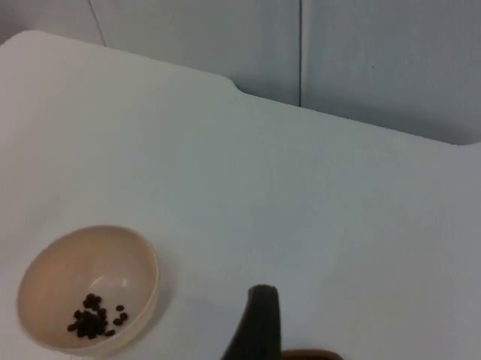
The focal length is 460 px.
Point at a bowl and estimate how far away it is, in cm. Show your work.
Position in the image: (86, 288)
Edges: (21, 281), (156, 298)
Apparent size = √((156 - 21)² + (298 - 281)²) = 136 px
Physical size ≈ 14.5 cm
Distance from the camera = focal length × physical size / apparent size = 460 × 14.5 / 136 = 49.0 cm
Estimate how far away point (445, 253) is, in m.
0.534
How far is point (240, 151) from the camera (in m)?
0.673
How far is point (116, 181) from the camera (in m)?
0.652
